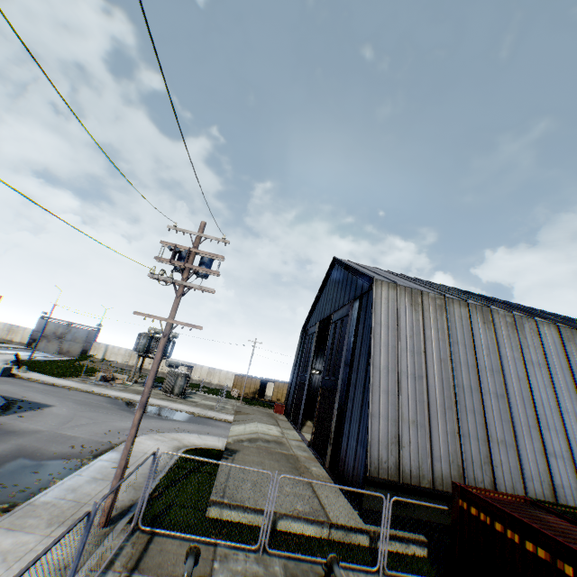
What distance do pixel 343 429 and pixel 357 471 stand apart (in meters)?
2.92

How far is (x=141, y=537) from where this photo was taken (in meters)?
8.11

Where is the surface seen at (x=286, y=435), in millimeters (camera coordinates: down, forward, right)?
(12211, 24047, -188)

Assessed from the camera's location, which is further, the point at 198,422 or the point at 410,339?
the point at 198,422

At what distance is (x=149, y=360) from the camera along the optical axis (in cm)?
5522

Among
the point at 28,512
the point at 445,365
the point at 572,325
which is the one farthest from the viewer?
the point at 572,325

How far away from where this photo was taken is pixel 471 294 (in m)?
25.0

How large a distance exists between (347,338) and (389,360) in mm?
5171

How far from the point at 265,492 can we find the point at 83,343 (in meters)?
57.3

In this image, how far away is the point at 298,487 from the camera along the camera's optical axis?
13.1 m

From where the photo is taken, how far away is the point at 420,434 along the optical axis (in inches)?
510

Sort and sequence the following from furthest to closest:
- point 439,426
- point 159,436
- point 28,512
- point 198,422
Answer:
point 198,422 → point 159,436 → point 439,426 → point 28,512

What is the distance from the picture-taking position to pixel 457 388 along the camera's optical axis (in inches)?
563

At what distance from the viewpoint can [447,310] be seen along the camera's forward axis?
53.4 feet

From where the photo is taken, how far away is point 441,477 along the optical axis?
12.3m

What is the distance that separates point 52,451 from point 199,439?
8.16m

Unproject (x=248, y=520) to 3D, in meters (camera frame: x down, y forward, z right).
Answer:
(8.15, 10.13, -1.41)

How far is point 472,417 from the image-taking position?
45.0 ft

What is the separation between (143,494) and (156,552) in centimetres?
146

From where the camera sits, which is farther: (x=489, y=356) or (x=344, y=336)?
(x=344, y=336)

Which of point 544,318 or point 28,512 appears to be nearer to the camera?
point 28,512

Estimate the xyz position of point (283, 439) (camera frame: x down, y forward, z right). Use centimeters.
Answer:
(1159, 2214, -38)

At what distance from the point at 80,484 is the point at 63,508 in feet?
5.46
